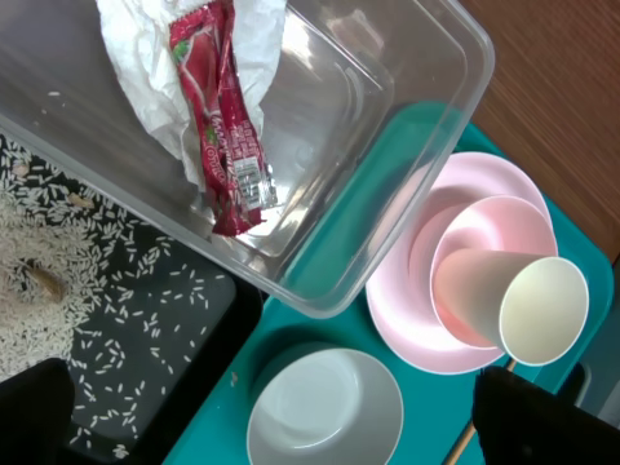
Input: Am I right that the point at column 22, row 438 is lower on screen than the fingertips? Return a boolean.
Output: True.
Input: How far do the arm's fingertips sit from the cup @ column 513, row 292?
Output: The gap is 23.4 centimeters.
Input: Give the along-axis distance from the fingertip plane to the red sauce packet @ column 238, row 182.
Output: Around 18.6 centimeters to go.
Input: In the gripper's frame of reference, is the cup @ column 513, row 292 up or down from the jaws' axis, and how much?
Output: The TCP, moving up or down in the gripper's own frame to center on the cup @ column 513, row 292, needs to go 8.1 centimeters down.
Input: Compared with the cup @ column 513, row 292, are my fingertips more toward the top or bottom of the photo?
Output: The fingertips are closer to the bottom edge than the cup @ column 513, row 292.
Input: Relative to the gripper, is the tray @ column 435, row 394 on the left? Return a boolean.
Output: false
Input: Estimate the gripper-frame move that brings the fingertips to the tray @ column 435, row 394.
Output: Move the gripper 14.6 centimeters right, 22.6 centimeters down and 20.6 centimeters forward.
